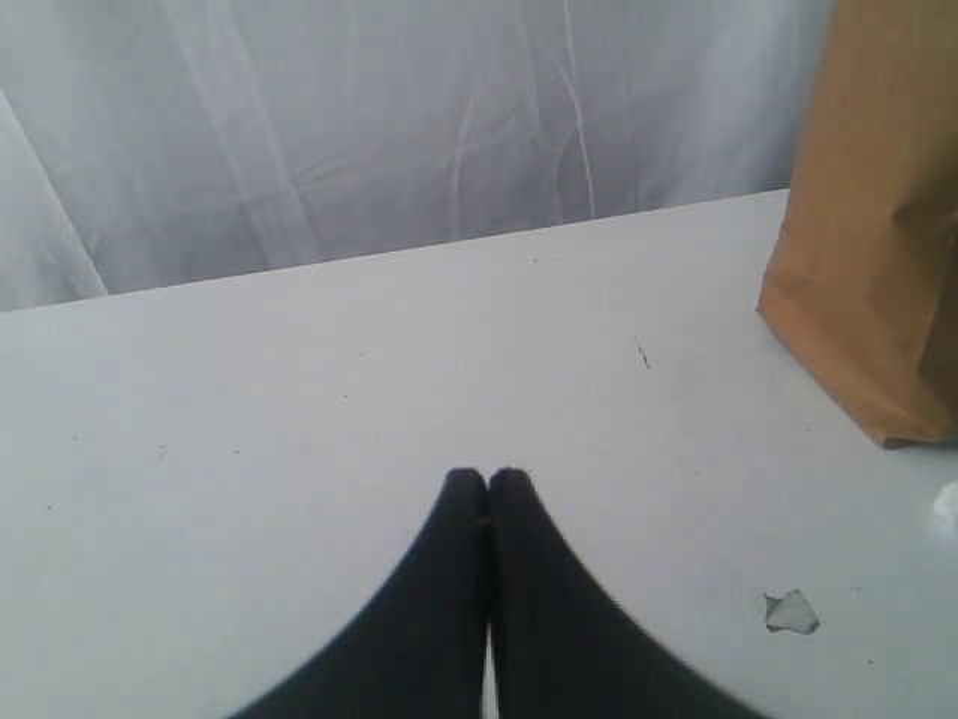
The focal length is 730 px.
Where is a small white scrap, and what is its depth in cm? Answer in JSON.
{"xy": [789, 613], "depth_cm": 28.3}
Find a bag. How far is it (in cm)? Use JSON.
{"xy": [859, 288], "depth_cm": 34.4}
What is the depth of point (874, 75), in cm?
30.1
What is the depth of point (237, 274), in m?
0.807
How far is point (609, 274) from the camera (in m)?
0.599
